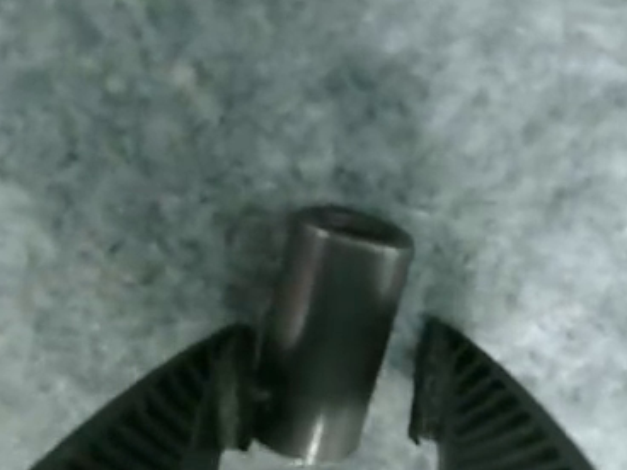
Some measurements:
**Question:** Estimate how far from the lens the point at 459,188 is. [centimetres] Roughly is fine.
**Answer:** 11cm

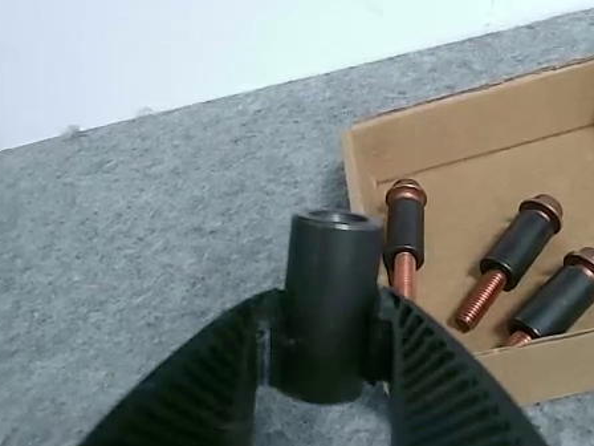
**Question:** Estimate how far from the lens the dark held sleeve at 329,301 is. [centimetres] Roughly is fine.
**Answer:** 12cm

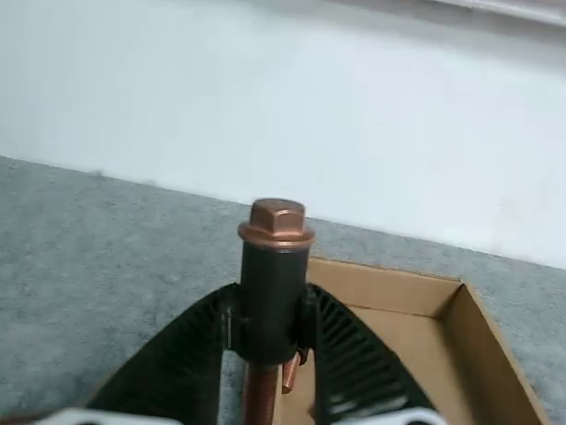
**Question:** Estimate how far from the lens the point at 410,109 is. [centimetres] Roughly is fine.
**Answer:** 41cm

